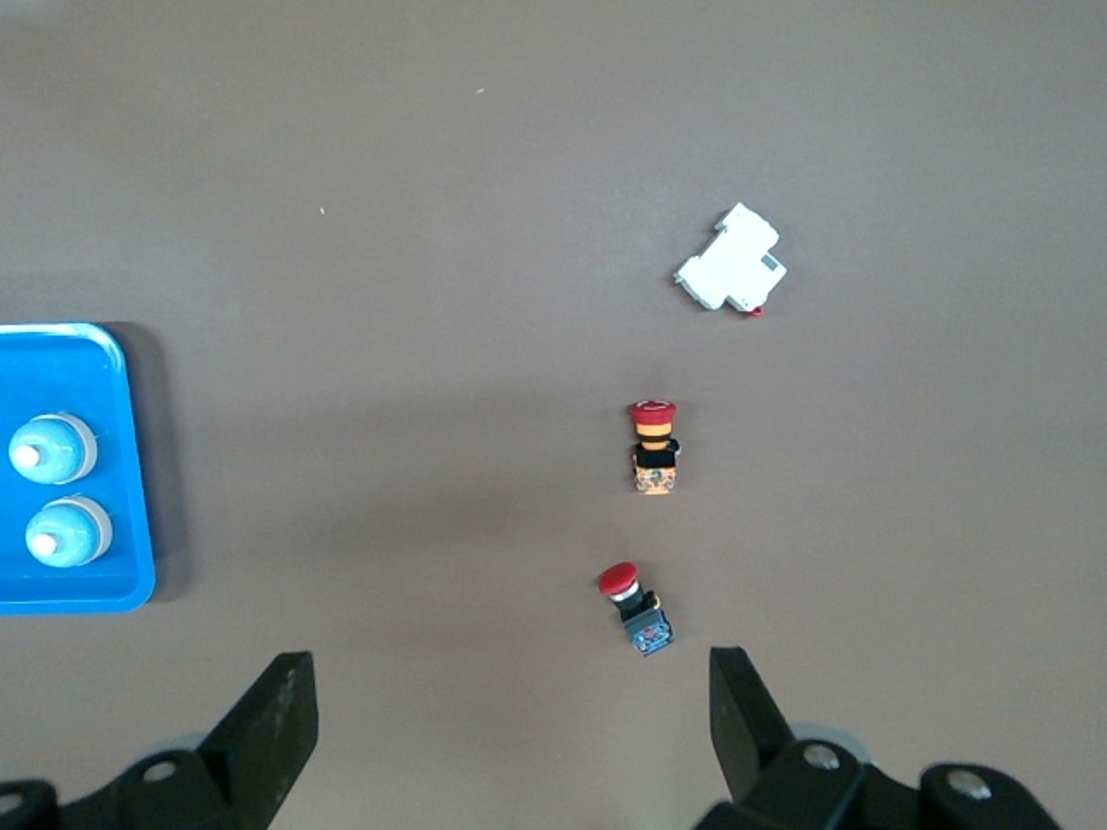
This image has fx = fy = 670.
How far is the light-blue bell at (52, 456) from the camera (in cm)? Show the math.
Real size ≈ 5.9 cm
Endpoints: (52, 415), (52, 483)
Apparent size = 483 - 415 = 68 px
Depth = focal length × real size / apparent size = 670 × 5.9 / 68 = 58.1 cm
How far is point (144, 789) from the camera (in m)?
0.10
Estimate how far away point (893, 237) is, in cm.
55.7
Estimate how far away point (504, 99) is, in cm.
55.0
